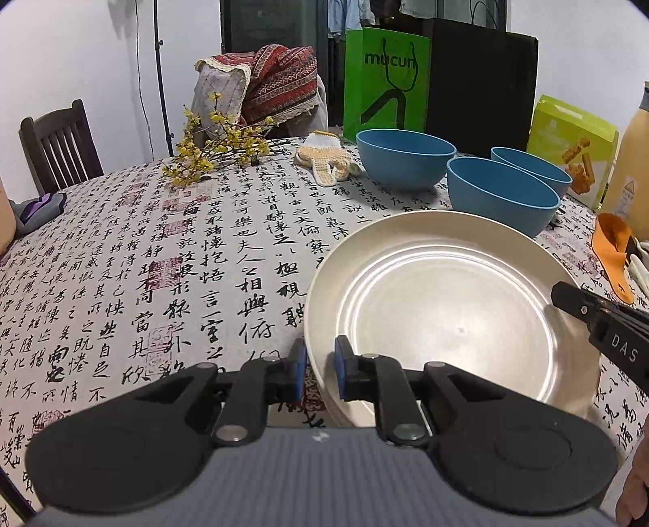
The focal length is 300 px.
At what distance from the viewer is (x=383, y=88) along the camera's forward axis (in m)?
0.570

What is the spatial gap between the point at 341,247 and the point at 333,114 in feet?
9.240

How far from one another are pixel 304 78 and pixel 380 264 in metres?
1.086

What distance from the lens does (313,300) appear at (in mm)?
171

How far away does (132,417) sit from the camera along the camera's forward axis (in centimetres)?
5.6

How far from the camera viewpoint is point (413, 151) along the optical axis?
0.477 m

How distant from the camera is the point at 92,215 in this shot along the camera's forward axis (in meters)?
0.413

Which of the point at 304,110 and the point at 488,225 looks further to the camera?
the point at 304,110

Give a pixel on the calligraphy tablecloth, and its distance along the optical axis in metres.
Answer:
[162,251], 0.315 metres

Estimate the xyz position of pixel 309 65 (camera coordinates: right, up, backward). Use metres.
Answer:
(-0.048, 0.813, -1.013)

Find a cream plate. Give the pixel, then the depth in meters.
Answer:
(446,316), 0.205 meters

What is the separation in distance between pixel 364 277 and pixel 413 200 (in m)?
0.246

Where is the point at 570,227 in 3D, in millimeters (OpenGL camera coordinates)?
(412, 70, -372)

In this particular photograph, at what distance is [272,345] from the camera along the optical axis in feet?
0.714

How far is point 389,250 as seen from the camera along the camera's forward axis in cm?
22.8

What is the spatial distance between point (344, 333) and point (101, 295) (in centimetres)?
25.6

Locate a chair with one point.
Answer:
(57,146)

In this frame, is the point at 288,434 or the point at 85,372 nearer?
the point at 288,434

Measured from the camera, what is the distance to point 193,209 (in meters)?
0.399

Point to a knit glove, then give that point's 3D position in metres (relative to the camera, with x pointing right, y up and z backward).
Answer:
[325,158], at (0.006, 0.192, -0.501)

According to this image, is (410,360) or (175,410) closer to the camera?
(175,410)
